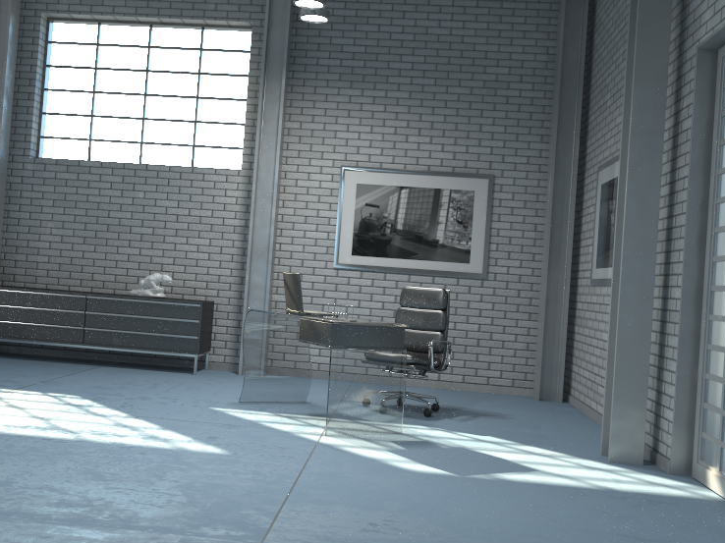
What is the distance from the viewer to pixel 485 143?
8522 mm

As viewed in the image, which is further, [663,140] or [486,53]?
[486,53]

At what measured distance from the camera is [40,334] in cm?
818

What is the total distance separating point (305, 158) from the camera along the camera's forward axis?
8611mm

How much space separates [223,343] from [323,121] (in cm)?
242

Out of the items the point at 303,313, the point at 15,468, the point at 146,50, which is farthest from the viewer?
the point at 146,50

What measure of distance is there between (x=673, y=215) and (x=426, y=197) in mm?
3385

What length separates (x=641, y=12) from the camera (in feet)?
17.7

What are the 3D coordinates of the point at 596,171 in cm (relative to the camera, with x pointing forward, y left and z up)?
(772, -205, 88)

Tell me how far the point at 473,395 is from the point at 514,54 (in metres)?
3.31

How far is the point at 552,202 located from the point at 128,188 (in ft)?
13.7

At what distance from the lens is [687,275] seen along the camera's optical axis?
16.9ft

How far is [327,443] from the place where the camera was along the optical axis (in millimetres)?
5228

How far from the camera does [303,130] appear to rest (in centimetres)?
862

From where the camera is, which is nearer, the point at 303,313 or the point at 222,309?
the point at 303,313

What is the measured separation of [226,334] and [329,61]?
2900mm

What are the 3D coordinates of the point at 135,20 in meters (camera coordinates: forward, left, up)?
(8.84, 2.34, 2.59)

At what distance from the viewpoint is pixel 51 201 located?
28.6 feet

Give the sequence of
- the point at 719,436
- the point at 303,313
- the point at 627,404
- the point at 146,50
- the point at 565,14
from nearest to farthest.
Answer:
the point at 719,436
the point at 627,404
the point at 303,313
the point at 565,14
the point at 146,50

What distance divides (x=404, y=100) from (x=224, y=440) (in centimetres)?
457

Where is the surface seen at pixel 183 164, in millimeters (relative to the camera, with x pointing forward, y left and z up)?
(8869, 1844, 1101)

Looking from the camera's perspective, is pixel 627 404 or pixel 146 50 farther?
pixel 146 50

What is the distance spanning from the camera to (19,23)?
8668 millimetres
